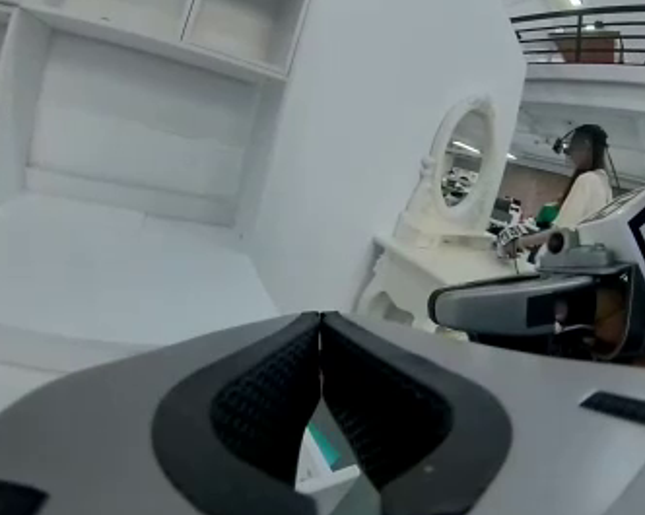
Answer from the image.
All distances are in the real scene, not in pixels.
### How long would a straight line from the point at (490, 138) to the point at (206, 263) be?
~165.2 centimeters

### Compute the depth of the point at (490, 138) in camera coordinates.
~150.0 centimeters

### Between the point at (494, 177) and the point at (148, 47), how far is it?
~193.5 centimeters

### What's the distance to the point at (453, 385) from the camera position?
~7.0 centimeters

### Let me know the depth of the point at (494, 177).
~168.1 centimeters

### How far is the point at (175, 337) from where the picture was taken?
~48.7 centimeters

